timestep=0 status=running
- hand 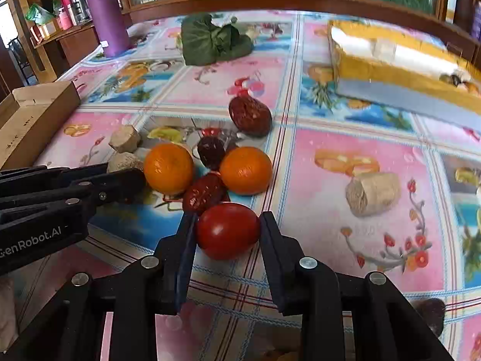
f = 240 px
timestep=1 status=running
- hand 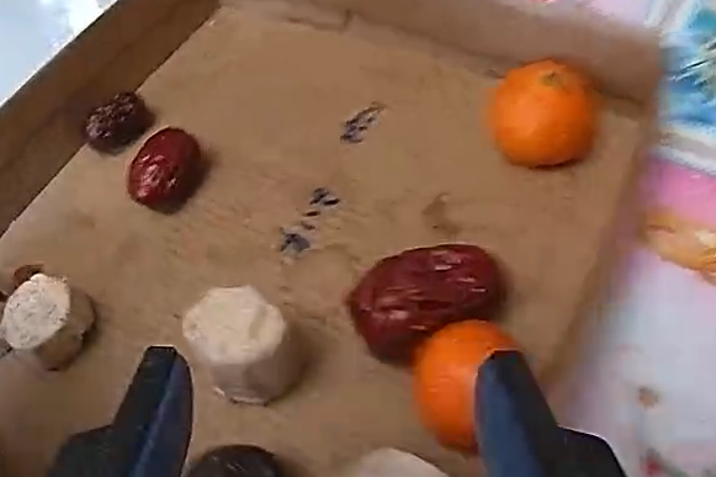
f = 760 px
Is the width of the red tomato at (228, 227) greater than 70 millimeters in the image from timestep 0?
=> no
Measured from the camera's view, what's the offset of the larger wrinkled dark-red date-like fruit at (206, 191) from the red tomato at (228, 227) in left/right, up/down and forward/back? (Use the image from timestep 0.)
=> 13 millimeters to the left, 12 millimeters up and 35 millimeters forward
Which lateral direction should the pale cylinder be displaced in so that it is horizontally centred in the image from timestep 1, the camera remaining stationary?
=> right
